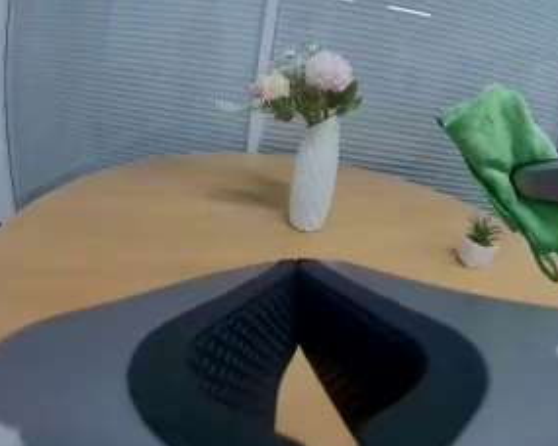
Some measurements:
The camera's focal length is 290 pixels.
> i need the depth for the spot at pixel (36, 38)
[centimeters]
78.5
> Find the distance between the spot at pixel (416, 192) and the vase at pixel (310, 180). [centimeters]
41.2
